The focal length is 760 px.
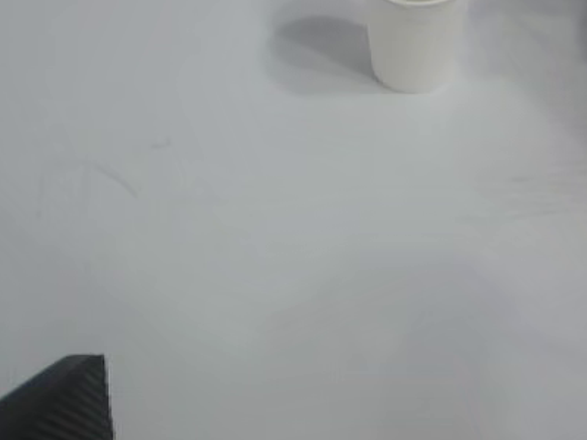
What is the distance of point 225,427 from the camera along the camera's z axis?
14.83 inches

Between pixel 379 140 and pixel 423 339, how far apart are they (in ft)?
0.46

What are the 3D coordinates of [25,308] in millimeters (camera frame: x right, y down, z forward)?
(-143, 48, 426)

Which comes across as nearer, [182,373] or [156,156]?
[182,373]

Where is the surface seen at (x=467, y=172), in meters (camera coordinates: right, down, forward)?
(0.105, -0.029, 0.452)

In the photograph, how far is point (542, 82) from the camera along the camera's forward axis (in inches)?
19.27

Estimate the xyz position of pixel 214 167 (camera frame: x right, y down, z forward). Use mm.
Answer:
(-48, -32, 471)

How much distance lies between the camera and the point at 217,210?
0.45m

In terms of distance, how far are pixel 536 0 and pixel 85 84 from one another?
318 millimetres

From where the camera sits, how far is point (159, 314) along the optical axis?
41.6 cm

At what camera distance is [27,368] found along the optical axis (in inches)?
15.95

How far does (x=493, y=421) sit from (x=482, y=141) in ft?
0.59

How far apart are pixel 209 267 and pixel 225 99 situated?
12.8cm

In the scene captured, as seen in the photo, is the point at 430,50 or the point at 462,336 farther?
the point at 430,50

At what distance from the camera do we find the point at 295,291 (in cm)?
41.7

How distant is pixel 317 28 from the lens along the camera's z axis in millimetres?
535

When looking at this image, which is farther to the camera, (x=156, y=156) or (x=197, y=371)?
(x=156, y=156)

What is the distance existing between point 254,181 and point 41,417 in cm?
36.2

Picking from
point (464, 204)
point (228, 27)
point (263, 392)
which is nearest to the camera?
point (263, 392)

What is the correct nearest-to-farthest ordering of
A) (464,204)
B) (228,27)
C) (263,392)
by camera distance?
(263,392) → (464,204) → (228,27)

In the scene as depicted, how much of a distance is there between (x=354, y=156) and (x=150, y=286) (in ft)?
0.47

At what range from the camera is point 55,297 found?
16.84 inches

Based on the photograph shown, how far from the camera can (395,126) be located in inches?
18.82
